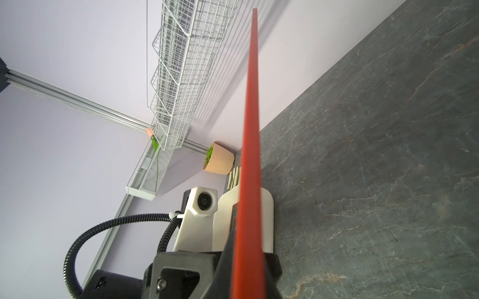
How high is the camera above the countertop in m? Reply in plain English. It's 0.270m up.
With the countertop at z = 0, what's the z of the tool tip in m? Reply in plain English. I'd estimate 0.220m.
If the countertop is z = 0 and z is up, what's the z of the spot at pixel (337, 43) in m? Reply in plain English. It's 0.032m up.
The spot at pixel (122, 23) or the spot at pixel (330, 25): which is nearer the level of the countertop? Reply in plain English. It's the spot at pixel (330, 25).
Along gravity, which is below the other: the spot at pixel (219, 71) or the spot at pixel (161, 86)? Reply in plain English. The spot at pixel (219, 71) is lower.
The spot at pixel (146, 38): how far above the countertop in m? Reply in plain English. It's 0.441m up.
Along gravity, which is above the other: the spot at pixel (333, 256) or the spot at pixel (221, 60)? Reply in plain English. It's the spot at pixel (221, 60).
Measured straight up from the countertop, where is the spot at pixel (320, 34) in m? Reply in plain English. It's 0.073m up.
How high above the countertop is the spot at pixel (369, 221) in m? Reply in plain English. It's 0.000m up.
